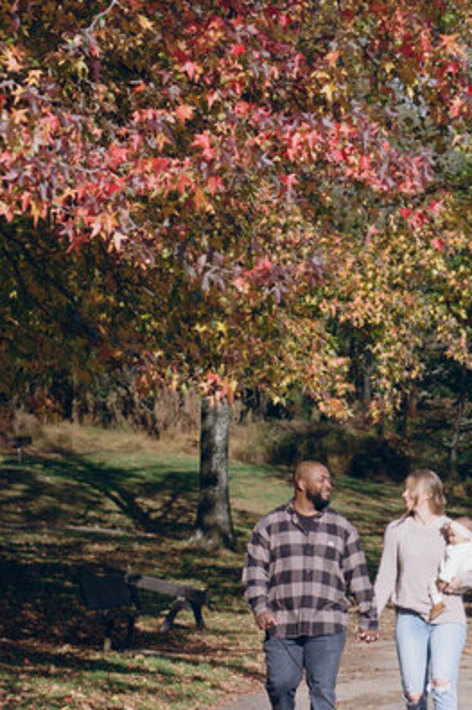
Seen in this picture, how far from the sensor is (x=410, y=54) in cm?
1126

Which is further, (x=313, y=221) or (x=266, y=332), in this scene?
(x=313, y=221)

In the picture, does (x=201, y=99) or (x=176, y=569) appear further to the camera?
(x=176, y=569)

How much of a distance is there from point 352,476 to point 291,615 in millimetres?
32355

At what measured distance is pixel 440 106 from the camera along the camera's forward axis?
38.6ft

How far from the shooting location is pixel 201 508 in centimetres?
2549

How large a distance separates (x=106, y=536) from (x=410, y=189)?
51.3 feet

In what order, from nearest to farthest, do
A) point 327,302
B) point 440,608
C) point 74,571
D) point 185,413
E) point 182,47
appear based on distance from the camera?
point 440,608, point 182,47, point 327,302, point 74,571, point 185,413

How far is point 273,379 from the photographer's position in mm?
15059

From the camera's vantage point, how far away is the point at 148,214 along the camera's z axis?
36.8ft

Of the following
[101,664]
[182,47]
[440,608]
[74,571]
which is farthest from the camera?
[74,571]

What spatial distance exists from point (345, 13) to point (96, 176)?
360 cm

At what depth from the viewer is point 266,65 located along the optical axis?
10280mm

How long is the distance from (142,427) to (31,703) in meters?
27.6

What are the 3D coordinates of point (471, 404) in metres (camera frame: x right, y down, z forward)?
(8.63, 1.81, 52.59)

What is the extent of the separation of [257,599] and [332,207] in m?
7.56

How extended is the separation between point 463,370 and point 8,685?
107 feet

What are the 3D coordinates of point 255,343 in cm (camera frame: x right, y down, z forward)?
(18, -11, 1299)

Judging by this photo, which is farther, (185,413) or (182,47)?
(185,413)

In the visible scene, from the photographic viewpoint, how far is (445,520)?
351 inches

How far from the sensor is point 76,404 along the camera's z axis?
39.0 metres

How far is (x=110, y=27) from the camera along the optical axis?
11.2 meters

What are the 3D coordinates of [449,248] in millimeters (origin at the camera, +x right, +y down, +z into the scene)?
(2482, -1240, 16715)
